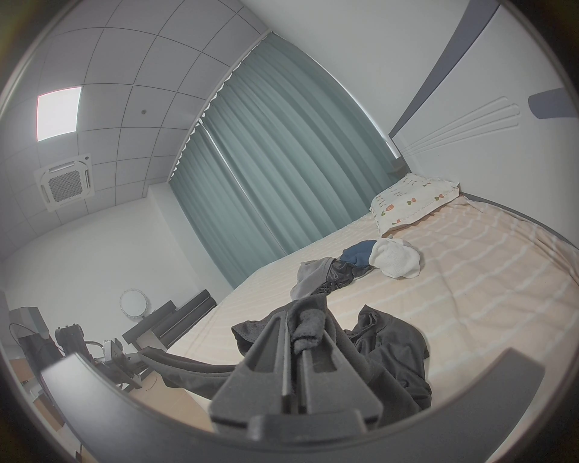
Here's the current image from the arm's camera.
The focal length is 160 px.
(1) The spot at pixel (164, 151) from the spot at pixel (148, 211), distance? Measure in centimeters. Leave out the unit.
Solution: 137.1
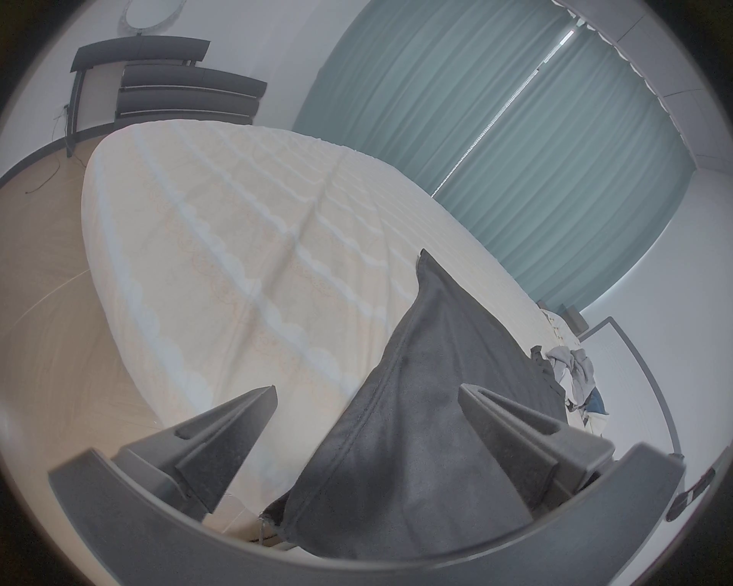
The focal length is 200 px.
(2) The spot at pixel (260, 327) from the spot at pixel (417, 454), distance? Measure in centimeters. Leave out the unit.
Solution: 14.7
